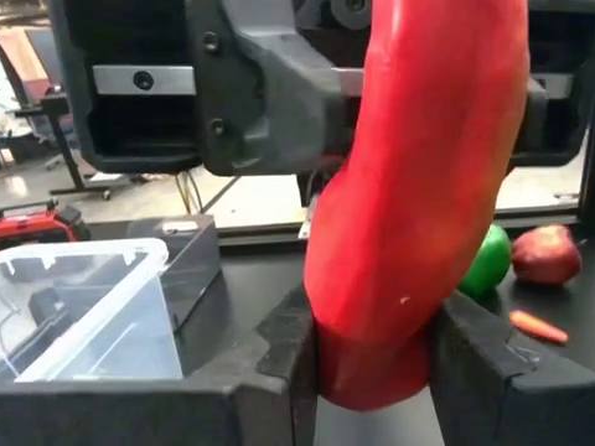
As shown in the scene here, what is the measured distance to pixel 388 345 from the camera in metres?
0.083

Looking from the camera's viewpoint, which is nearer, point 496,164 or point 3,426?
point 3,426

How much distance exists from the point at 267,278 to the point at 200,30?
48.8cm

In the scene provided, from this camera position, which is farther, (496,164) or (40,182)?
(40,182)

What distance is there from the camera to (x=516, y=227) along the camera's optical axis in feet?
1.921

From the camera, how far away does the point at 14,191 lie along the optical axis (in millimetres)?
4239

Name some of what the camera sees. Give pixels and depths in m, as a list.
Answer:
- chilli (371, 367): 0.086 m

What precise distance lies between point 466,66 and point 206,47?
83 mm

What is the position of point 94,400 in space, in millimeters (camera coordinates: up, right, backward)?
(-15, -18, -36)

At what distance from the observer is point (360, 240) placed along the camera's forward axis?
7.3cm

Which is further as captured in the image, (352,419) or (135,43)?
(352,419)

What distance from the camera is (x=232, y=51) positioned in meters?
0.117

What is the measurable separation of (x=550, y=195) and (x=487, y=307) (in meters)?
0.368

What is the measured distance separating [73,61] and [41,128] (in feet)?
17.979

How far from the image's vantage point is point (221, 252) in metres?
0.680

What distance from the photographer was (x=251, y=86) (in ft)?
0.397

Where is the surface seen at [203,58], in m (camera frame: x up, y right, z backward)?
(0.048, -0.027, -0.120)

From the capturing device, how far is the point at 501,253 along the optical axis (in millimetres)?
433
